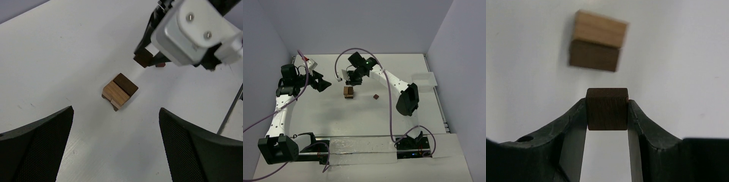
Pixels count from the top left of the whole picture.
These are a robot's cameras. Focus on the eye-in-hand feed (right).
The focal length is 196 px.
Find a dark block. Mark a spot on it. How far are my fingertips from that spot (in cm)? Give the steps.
Where the fingertips would meet: pixel (607, 103), depth: about 14.9 cm
Dark block: pixel (607, 111), depth: about 14.5 cm
Forward = object depth - fingertip depth = 14.5 - 14.9 = -0.4 cm
Right of the fingertips: about 0.0 cm
Down from the fingertips: about 0.5 cm
Total distance = sqrt(forward^2 + right^2 + down^2) = sqrt((-0.4)^2 + 0.0^2 + 0.5^2) = 0.6 cm
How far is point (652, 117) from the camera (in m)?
0.371
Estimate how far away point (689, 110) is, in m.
0.388
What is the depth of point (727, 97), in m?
0.405
